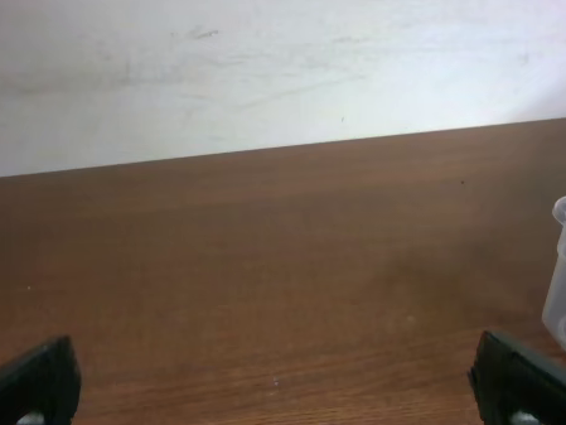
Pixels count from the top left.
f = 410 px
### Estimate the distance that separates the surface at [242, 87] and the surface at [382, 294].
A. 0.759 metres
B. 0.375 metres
B

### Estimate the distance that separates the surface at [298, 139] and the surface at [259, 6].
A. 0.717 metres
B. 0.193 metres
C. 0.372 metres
B

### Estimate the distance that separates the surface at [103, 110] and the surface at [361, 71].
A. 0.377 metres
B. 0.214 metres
A

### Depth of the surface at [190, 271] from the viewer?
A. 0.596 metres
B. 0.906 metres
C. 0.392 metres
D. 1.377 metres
C

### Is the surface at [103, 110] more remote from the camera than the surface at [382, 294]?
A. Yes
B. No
A

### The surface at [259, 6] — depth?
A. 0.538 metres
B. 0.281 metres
A

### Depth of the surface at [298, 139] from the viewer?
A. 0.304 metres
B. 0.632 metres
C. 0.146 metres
B

